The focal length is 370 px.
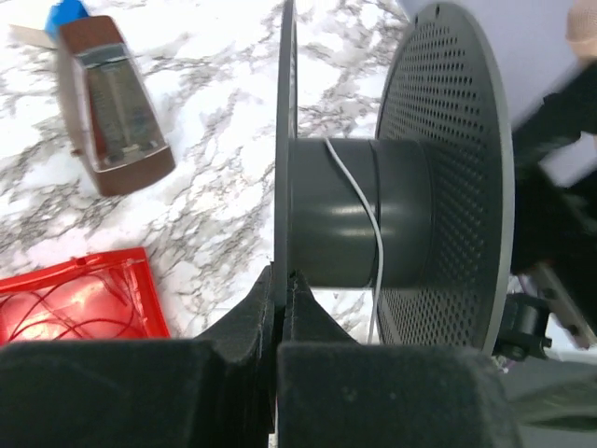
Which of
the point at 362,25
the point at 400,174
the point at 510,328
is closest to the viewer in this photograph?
the point at 400,174

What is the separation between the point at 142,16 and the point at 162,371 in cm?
55.5

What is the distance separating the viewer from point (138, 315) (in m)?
0.416

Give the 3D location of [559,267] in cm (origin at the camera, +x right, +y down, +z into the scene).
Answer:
(13.8, 2.1, 19.3)

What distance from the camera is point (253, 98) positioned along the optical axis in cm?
51.2

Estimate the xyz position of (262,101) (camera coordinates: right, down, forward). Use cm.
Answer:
(-5.5, -18.1, 51.8)

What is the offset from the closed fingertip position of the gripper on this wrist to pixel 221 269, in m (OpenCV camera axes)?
(-0.095, 0.033, 0.317)

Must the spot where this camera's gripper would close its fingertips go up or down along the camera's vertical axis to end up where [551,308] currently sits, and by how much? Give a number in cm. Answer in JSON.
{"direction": "down", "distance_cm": 2.4}

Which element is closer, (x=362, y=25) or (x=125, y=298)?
(x=125, y=298)

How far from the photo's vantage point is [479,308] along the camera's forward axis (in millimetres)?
115

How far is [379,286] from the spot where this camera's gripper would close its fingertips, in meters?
0.049

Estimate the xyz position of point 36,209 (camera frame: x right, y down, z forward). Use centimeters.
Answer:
(-29.0, -2.1, 39.6)

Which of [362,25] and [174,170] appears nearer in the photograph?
[174,170]

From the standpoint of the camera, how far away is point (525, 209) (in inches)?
7.71

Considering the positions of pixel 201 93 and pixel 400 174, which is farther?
pixel 201 93

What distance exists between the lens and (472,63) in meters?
0.126

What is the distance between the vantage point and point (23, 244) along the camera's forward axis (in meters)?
0.388

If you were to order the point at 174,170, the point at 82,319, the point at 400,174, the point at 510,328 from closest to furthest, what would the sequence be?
1. the point at 400,174
2. the point at 82,319
3. the point at 174,170
4. the point at 510,328

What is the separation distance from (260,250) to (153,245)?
13.4 centimetres

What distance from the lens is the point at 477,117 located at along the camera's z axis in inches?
4.75

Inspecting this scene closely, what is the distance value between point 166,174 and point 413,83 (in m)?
0.348

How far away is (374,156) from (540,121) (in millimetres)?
81

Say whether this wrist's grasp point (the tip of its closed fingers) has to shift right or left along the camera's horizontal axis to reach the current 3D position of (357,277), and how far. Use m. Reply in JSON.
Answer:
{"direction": "right", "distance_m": 0.033}

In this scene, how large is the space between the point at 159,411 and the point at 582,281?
0.221 metres

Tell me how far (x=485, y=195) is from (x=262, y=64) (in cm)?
48.2

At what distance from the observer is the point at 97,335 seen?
39.9cm

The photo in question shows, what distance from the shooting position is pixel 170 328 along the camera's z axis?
43.4 centimetres
